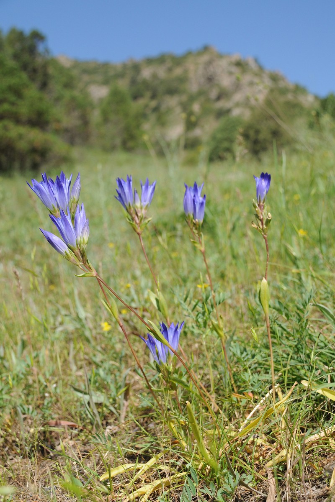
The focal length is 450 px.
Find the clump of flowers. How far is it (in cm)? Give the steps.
Position in the image: (135, 201)
Edges: (129, 176), (141, 232)
Apparent size = √((141 − 129)² + (232 − 176)²) = 57 px
Actual size ≈ 5.5 cm
Distance from the camera = focal length × actual size ÷ apparent size = 450 × 5.5 ÷ 57 = 43.4 cm
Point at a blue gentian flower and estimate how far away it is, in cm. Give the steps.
Position in the image: (70, 234)
Edges: (67, 258), (77, 206)
Apparent size = √((77 − 67)² + (258 − 206)²) = 53 px
Actual size ≈ 4.3 cm
Distance from the camera = focal length × actual size ÷ apparent size = 450 × 4.3 ÷ 53 = 36.5 cm
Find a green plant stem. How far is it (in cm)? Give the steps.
Position in the image: (173, 351)
Edges: (83, 264), (219, 432)
Apparent size = √((219 − 83)² + (432 − 264)²) = 216 px
Actual size ≈ 18.1 cm
Distance from the camera = focal length × actual size ÷ apparent size = 450 × 18.1 ÷ 216 = 37.7 cm
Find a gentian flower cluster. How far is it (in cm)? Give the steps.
Position in the image: (261, 203)
Edges: (261, 234), (262, 172)
Apparent size = √((262 − 261)² + (234 − 172)²) = 62 px
Actual size ≈ 5.5 cm
Distance from the camera = focal length × actual size ÷ apparent size = 450 × 5.5 ÷ 62 = 39.9 cm
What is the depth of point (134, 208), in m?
0.427
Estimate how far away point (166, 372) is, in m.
0.400
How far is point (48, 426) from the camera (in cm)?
49.5
